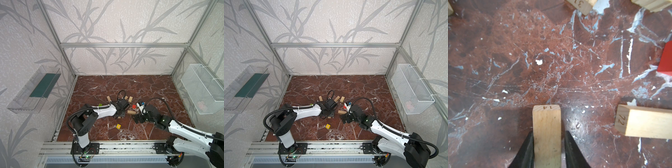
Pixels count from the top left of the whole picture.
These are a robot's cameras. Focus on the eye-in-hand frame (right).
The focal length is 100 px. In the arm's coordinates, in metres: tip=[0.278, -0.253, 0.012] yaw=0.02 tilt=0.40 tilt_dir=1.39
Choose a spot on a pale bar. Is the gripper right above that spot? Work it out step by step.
Pale bar: pixel (546, 118)
Where the gripper would land: (550, 138)
Error right in the image ≈ -0.004 m
Error up in the image ≈ 0.022 m
Image right, in the arm's axes = (cos(yaw), sin(yaw)) = (cos(0.02), sin(0.02)) = (1.000, 0.020)
Image up, in the arm's axes = (-sin(yaw), cos(yaw)) = (-0.020, 1.000)
Move = error right * image right + error up * image up = -0.004 * (1.000, 0.020) + 0.022 * (-0.020, 1.000) = (-0.004, 0.022) m
Goal = tip + move = (0.278, -0.253) + (-0.004, 0.022) = (0.274, -0.231) m
Distance to move = sqrt((-0.004)^2 + 0.022^2) = 0.022 m
Lined up (within 0.02 m)? 0.022 >= 0.02, so no
